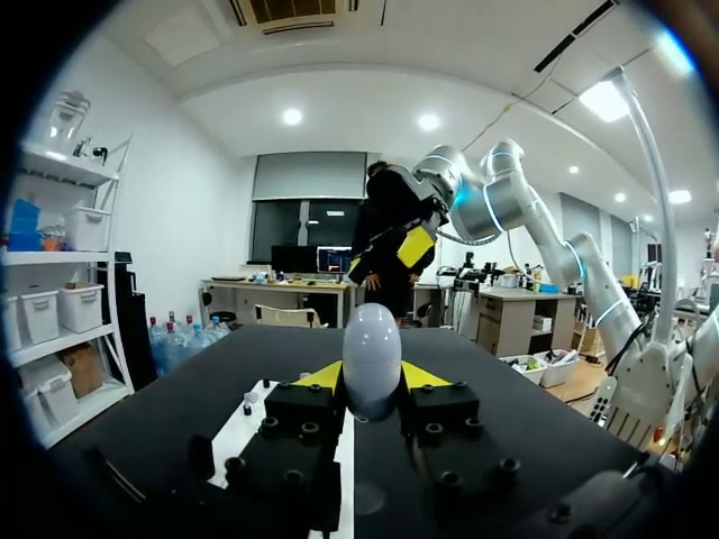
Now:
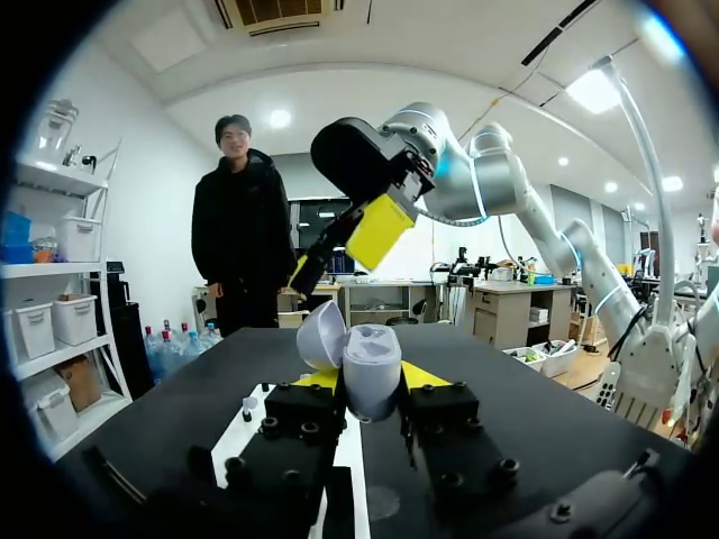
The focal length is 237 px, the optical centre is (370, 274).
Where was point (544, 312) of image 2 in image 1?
[547, 321]
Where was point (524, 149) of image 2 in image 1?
[535, 157]
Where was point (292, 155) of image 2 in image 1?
[304, 153]
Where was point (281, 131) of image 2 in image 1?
[293, 130]
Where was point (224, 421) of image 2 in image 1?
[225, 414]
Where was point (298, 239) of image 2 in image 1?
[306, 237]
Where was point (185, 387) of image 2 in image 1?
[189, 380]
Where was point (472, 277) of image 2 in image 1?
[478, 283]
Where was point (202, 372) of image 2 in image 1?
[206, 365]
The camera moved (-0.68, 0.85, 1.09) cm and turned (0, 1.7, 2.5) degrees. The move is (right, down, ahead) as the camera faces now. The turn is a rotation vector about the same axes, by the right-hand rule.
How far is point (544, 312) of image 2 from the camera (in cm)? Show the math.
Same point in image 1: (547, 321)
Lens distortion: too large to triangulate
Depth by eye ~ 164.8 cm
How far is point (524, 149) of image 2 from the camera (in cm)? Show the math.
Same point in image 1: (535, 157)
Lens distortion: too large to triangulate
Depth by eye ~ 226.0 cm
